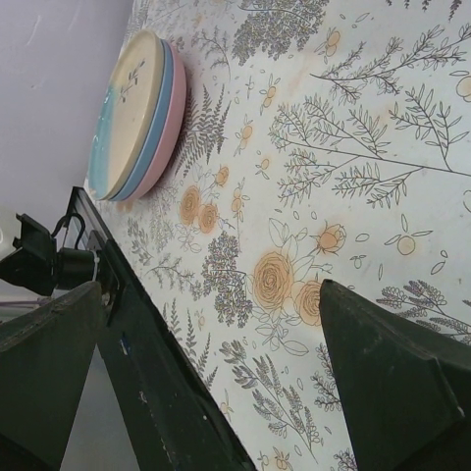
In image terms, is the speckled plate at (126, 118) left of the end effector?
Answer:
yes
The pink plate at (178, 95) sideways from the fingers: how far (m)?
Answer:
Relative to the jaws, the side-to-side position of the pink plate at (178, 95) is 0.037 meters to the left.
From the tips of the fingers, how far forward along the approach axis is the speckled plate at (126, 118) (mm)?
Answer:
Projected onto the approach axis, the distance from the fingertips to the speckled plate at (126, 118) comes to 318 millimeters.
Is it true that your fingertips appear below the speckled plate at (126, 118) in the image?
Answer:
Yes.
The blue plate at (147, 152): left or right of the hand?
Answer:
In this image, the blue plate at (147, 152) sits on the gripper's left.
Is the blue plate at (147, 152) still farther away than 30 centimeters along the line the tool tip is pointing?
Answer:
no
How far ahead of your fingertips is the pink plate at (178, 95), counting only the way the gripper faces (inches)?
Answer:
Ignoring sideways offset, the pink plate at (178, 95) is ahead of the fingertips along the gripper's pointing direction by 11.3 inches.
